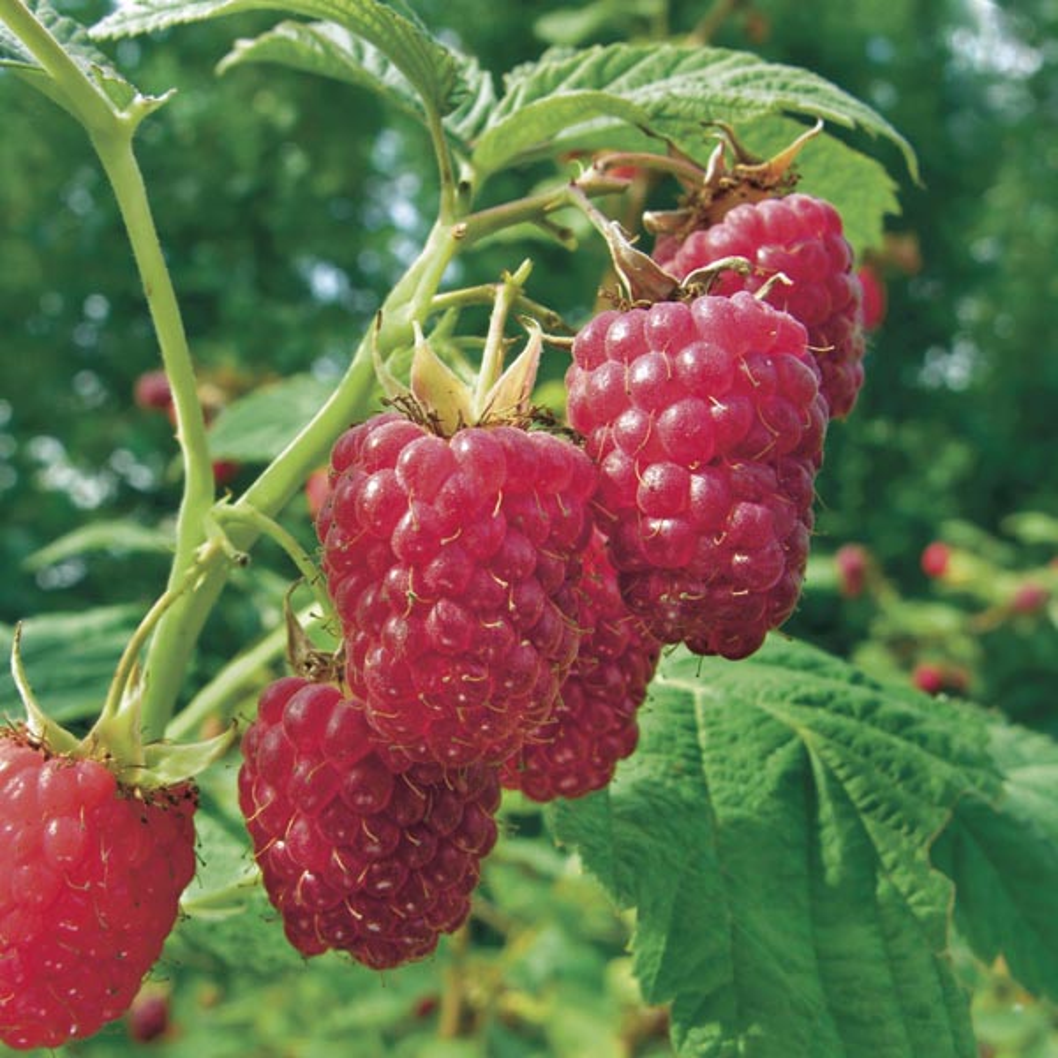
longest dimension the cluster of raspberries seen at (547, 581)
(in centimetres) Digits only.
6.0
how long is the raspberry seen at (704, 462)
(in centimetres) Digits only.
2.4
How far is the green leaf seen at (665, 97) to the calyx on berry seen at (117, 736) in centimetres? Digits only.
6.7
